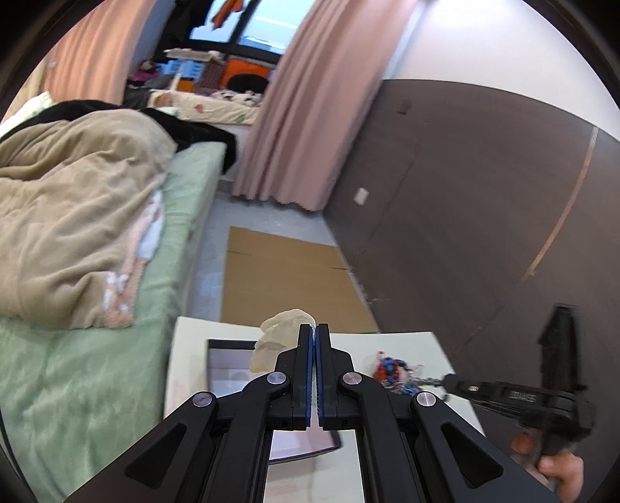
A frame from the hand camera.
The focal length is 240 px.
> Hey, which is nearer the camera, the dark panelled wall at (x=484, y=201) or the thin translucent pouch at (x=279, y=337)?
The thin translucent pouch is in front.
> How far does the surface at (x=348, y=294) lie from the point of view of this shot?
Estimated at 118.5 centimeters.
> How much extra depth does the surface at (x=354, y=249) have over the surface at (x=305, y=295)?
Approximately 29.0 centimeters.
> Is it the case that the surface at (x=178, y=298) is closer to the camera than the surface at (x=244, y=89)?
Yep
